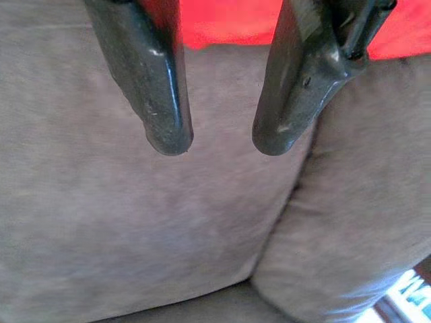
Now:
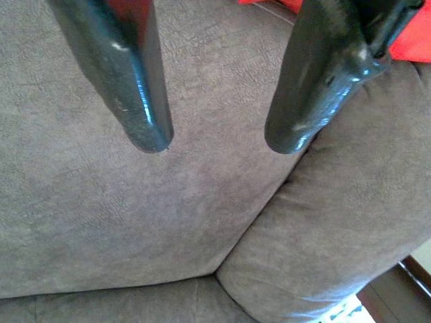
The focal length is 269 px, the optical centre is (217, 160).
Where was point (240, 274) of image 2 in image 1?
[271, 279]
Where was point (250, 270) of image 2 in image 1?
[279, 274]
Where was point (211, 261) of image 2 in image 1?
[241, 270]
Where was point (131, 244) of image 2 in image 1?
[158, 272]
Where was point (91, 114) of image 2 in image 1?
[88, 179]
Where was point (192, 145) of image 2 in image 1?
[187, 181]
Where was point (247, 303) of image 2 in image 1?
[284, 305]
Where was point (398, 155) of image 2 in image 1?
[398, 152]
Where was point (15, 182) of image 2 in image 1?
[44, 243]
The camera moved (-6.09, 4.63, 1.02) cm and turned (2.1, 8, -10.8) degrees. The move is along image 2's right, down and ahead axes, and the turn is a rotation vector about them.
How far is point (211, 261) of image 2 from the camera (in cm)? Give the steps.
In image 1: (241, 270)
Lens distortion: small
Without the rotation = (241, 270) rotated by (-2.1, -8, 10.8) degrees = (181, 281)
Disparity in x = 181 - 211 = -30 px
Pixels from centre = 181 - 217 = -36 px
Depth = (focal length * move right - pixels from centre * move ahead) / disparity = (269 * (-6.09) - (-36) * 1.02) / (-30) = (-1638.21 - (-36.72)) / (-30) = -1601.49 / (-30) = 53.4 cm
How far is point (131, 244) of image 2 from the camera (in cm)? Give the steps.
In image 1: (158, 272)
Lens distortion: small
Without the rotation = (158, 272) rotated by (-2.1, -8, 10.8) degrees = (93, 272)
Disparity in x = 93 - 131 = -38 px
Pixels from centre = 93 - 217 = -124 px
Depth = (focal length * move right - pixels from centre * move ahead) / disparity = (269 * (-6.09) - (-124) * 1.02) / (-38) = (-1638.21 - (-126.48)) / (-38) = -1511.73 / (-38) = 39.8 cm
